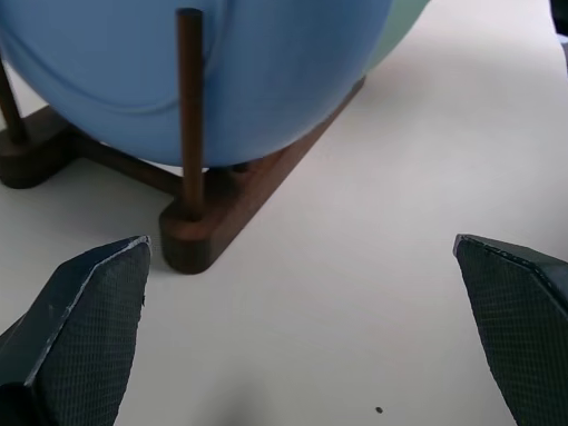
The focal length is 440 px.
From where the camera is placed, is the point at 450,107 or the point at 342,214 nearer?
the point at 342,214

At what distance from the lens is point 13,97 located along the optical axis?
17.6 cm

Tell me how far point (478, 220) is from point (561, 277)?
15.2cm

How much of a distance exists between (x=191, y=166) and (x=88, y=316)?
0.086m

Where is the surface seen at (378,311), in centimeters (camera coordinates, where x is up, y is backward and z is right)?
(-3.7, -16.8, 3.5)

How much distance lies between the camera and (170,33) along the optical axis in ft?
0.417

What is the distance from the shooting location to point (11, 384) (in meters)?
0.053

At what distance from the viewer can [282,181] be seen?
219 mm

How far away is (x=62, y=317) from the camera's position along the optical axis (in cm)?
6.2

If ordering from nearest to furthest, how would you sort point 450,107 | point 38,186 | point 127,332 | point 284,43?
point 127,332
point 284,43
point 38,186
point 450,107

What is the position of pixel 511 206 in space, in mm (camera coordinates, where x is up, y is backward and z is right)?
(3, -230, 116)

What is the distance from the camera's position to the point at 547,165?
10.52 inches

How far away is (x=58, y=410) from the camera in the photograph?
5.9 cm

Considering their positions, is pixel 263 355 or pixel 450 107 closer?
pixel 263 355

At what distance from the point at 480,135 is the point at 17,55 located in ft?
0.837

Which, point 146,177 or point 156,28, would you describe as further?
point 146,177

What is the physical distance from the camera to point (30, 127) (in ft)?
0.645

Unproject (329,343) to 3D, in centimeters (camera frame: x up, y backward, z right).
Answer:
(-4.6, -15.5, 1.6)

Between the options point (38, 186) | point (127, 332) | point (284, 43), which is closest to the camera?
point (127, 332)

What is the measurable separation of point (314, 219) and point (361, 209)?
25 millimetres

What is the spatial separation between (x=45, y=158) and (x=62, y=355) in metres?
0.160

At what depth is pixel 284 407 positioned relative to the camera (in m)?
0.136

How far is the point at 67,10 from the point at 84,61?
0.017m
